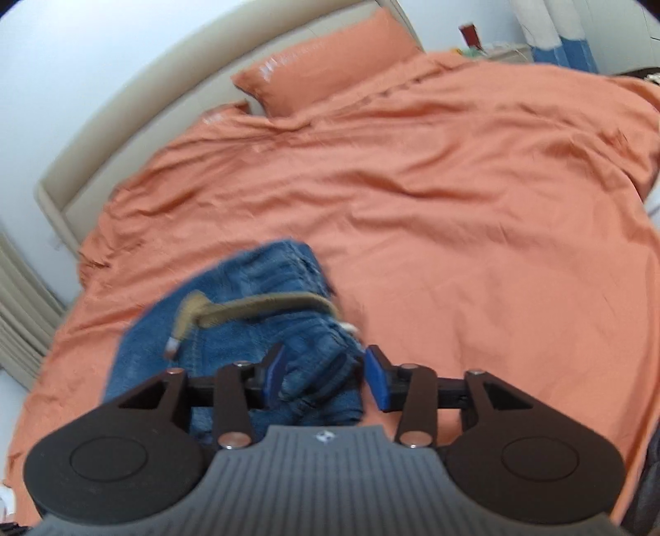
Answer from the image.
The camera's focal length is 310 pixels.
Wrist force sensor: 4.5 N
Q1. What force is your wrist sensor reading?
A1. My wrist force sensor is reading 4.5 N.

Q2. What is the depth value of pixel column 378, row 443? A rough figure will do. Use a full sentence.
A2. Along the camera's viewing axis, pixel column 378, row 443 is 2 inches out.

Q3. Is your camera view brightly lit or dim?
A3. The view is brightly lit, with the wall looking almost white.

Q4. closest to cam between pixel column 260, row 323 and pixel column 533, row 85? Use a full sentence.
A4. When pixel column 260, row 323 and pixel column 533, row 85 are compared by distance to the camera, the closer is pixel column 260, row 323.

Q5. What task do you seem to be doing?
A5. I seem to be handling or tidying a bundle of denim clothing on a bed.

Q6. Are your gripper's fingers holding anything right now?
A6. No, they're empty.

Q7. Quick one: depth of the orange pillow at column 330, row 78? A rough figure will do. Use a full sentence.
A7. From the lens, the orange pillow at column 330, row 78 is about 33 inches away.

